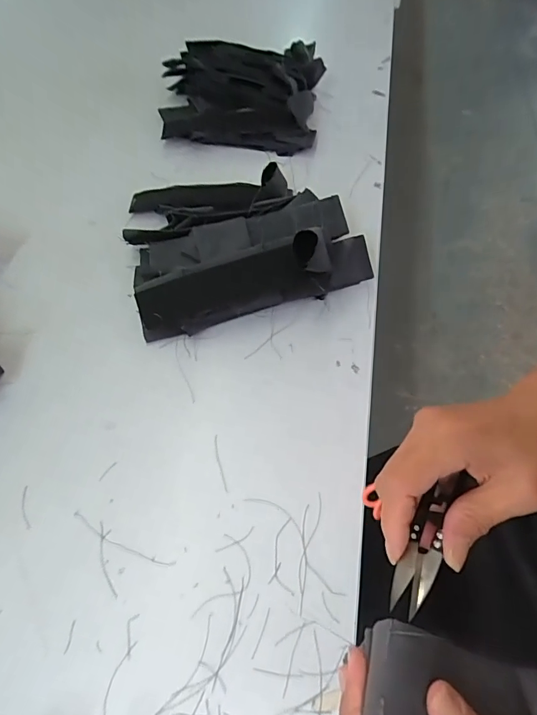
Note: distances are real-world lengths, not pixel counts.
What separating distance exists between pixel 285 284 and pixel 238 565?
25.0 cm

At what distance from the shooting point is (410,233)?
4.557 ft

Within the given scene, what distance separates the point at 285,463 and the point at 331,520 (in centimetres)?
5.8

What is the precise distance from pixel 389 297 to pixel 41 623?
131.4 cm

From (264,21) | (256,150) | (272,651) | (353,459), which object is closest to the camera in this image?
(272,651)

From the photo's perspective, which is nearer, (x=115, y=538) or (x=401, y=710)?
(x=401, y=710)

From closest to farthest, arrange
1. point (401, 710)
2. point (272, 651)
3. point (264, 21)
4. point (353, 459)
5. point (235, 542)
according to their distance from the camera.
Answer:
1. point (401, 710)
2. point (272, 651)
3. point (235, 542)
4. point (353, 459)
5. point (264, 21)

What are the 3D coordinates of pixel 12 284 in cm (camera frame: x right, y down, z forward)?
(-28.7, -8.2, 47.6)

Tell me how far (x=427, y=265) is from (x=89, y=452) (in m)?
1.307

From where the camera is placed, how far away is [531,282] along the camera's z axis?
1465mm

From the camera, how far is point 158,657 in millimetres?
290

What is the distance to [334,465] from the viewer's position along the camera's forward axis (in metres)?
0.358

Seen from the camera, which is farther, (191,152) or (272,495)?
(191,152)

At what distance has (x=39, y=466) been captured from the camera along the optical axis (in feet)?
1.180

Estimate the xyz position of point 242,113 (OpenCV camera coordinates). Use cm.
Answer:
(-3.9, -36.6, 63.6)

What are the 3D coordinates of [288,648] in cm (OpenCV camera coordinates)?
(1.4, 20.0, 29.2)

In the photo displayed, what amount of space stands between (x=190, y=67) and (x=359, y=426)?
615 mm

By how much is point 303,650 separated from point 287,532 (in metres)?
0.076

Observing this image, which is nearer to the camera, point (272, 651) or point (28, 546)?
point (272, 651)

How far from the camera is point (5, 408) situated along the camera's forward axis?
0.392 metres

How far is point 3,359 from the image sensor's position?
0.415 m

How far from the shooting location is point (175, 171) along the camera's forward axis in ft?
1.972

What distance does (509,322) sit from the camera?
55.54 inches
